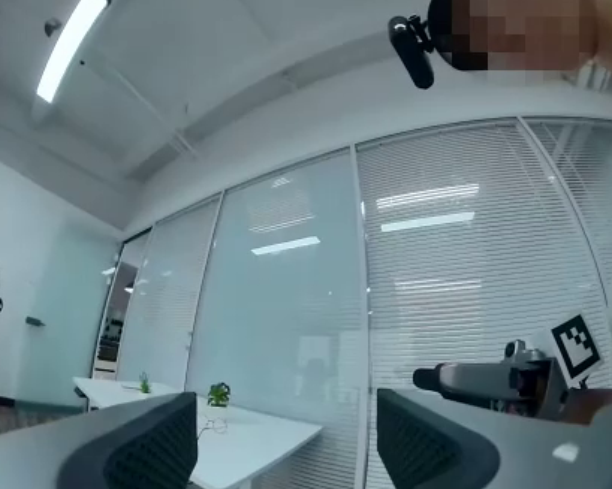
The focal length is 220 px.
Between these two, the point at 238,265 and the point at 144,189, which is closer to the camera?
the point at 238,265

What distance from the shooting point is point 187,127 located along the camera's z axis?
2578 millimetres

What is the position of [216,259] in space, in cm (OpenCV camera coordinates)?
(-63.8, 9.6, 153.4)

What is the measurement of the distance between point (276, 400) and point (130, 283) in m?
2.834

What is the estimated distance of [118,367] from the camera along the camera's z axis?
1.527m

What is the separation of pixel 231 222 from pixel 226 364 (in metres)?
1.015

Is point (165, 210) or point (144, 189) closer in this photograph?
point (165, 210)

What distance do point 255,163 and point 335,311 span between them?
4.706ft

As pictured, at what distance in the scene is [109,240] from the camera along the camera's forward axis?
2.504 m

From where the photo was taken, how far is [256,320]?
1155mm

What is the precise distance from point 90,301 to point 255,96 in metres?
3.134

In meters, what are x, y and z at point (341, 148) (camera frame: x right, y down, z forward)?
(0.245, -0.659, 1.519)

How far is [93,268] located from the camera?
2.205 metres

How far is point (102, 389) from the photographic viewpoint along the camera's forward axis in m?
0.707

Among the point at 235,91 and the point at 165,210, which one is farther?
the point at 165,210

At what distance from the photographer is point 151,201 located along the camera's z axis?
2.676m

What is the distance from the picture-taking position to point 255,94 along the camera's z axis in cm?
230.5
